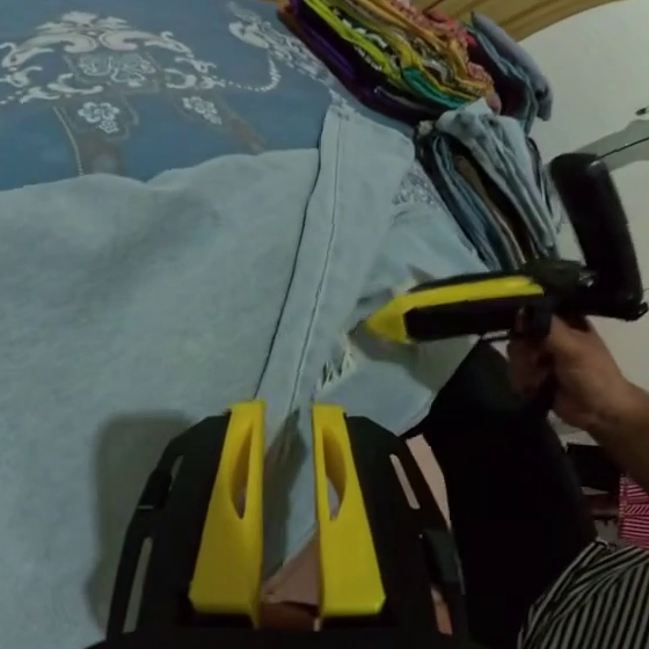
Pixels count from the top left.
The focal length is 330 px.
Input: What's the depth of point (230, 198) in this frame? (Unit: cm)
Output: 35.2 cm
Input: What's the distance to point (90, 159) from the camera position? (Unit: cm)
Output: 30.0 cm
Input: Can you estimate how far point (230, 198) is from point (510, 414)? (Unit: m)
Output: 0.550 m
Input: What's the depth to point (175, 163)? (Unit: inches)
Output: 14.5 in
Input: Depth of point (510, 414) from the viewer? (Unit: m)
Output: 0.521 m
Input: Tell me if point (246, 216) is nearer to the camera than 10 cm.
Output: No
